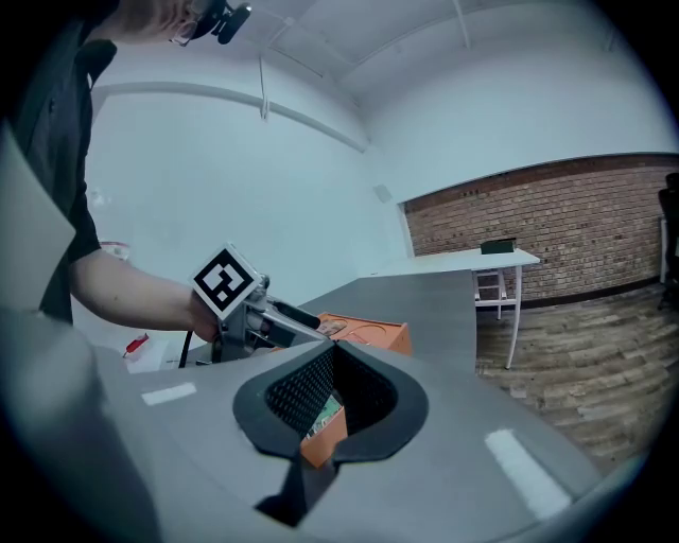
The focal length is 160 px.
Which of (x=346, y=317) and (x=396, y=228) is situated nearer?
(x=346, y=317)

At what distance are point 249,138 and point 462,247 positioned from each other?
2.035 m

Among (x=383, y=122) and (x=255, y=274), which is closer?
(x=255, y=274)

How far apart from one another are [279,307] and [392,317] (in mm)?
371

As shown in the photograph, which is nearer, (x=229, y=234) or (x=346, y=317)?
(x=346, y=317)

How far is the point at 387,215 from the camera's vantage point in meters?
1.707

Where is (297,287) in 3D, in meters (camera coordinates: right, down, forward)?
(-0.230, 0.115, 0.860)

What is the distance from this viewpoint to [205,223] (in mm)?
557

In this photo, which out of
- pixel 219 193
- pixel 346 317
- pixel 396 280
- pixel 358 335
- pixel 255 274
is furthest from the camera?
pixel 396 280

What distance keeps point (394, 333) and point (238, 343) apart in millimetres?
252

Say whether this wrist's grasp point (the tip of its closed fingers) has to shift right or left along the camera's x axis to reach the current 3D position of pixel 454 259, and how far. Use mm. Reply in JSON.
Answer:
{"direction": "right", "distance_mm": 888}

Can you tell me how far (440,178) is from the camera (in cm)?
132.7

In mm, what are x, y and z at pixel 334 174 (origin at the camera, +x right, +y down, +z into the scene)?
(-39, -761, 1209)

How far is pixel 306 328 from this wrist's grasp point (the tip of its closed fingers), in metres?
0.097

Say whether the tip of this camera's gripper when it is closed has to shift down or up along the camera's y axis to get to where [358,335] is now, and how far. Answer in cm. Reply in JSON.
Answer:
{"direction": "down", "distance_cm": 8.6}

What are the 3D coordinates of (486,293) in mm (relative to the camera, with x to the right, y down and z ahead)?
(911, 163, 782)

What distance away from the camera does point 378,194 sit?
1.677m

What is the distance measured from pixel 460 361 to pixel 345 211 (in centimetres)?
119.6

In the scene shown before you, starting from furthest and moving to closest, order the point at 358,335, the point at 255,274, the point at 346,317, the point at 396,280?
the point at 396,280, the point at 346,317, the point at 358,335, the point at 255,274

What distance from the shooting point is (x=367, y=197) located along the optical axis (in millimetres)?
1526

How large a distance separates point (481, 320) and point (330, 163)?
2.031 metres

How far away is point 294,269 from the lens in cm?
85.9

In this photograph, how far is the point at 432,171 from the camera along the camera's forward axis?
1.356 meters

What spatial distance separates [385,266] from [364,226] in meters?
0.423

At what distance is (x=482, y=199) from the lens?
1213 mm

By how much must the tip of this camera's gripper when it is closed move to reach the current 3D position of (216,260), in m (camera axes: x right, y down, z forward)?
(-0.125, -0.060, 0.042)

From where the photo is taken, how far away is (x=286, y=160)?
89.1 centimetres
